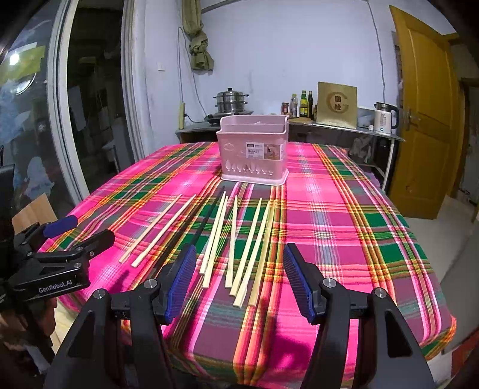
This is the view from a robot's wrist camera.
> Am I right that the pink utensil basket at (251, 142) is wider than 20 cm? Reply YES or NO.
NO
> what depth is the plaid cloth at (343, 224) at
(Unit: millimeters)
Approximately 253 mm
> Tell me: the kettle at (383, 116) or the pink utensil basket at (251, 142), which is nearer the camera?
The pink utensil basket
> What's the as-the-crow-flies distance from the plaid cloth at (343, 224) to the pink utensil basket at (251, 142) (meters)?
Approximately 0.229 m
